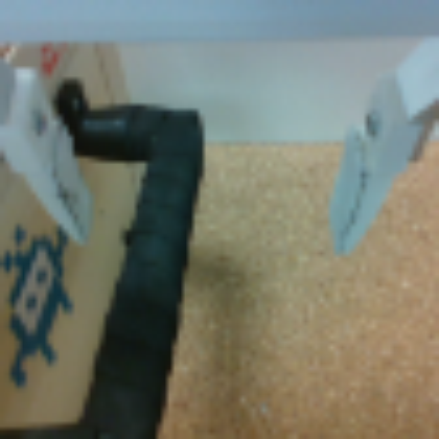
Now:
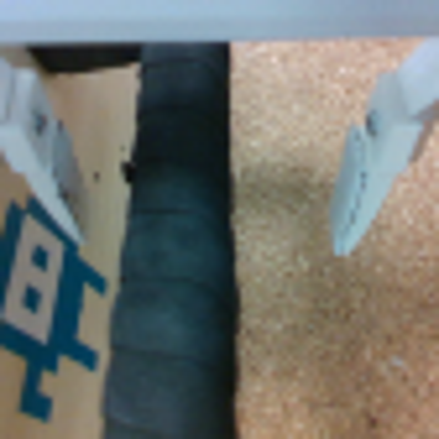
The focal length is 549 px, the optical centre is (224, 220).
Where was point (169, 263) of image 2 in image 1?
[150, 294]
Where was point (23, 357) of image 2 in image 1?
[19, 340]
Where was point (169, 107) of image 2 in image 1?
[164, 204]
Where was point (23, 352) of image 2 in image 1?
[20, 336]
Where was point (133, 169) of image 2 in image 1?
[134, 235]
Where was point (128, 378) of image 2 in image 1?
[116, 351]
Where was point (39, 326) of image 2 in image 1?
[31, 322]
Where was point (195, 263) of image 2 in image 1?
[164, 298]
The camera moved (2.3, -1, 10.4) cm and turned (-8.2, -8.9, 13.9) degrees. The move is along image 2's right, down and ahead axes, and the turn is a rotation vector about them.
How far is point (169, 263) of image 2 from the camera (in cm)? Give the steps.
Same point in image 1: (150, 294)
Lens distortion: small
Corrected for the turn = (150, 294) rotated by (8.2, 8.9, -13.9) degrees = (246, 220)
Disparity in x = 246 − 169 = 77 px
Pixels from centre = 246 − 224 = 22 px
Depth = (focal length × move right − pixels from centre × move ahead) ÷ disparity = (549 × 2.3 − 22 × 10.4) ÷ 77 = (1262.7 − 228.8) ÷ 77 = 1033.9 ÷ 77 = 13.4 cm
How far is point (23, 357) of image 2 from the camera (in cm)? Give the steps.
Same point in image 1: (19, 340)
Lens distortion: small
Corrected for the turn = (19, 340) rotated by (8.2, 8.9, -13.9) degrees = (138, 290)
Disparity in x = 138 − 23 = 115 px
Pixels from centre = 138 − 224 = -86 px
Depth = (focal length × move right − pixels from centre × move ahead) ÷ disparity = (549 × 2.3 − (-86) × 10.4) ÷ 115 = (1262.7 − (-894.4)) ÷ 115 = 2157.1 ÷ 115 = 18.8 cm
